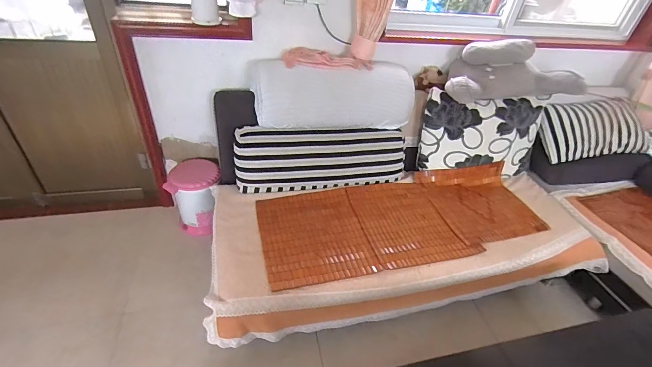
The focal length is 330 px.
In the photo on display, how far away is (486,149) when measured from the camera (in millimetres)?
1639

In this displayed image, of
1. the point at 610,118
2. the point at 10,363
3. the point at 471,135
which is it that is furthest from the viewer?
the point at 610,118

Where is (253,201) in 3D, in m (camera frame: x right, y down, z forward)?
(-0.318, 0.077, 1.449)

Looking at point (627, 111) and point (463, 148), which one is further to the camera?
point (627, 111)

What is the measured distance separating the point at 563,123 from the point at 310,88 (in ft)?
4.59

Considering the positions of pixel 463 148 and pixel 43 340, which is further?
pixel 463 148

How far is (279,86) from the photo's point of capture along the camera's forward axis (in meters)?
1.38

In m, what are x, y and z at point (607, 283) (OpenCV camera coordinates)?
(1.284, 0.457, 1.507)

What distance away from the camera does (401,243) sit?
1.36m

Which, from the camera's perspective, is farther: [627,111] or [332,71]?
[627,111]

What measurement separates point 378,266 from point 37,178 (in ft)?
6.09

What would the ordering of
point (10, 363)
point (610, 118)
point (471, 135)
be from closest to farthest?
1. point (10, 363)
2. point (471, 135)
3. point (610, 118)

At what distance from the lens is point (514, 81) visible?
1667 millimetres

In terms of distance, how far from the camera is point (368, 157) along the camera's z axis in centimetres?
161.2

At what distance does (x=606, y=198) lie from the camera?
5.736 feet

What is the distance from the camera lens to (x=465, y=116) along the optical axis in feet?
5.15

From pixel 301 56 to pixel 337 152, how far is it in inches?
17.80

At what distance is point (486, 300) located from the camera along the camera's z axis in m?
1.53

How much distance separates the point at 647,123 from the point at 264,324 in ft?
8.06

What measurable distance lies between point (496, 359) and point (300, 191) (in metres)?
0.97

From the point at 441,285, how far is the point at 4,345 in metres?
1.64

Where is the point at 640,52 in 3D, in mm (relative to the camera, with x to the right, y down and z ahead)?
(1918, -796, 2013)

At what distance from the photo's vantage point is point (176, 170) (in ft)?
5.38
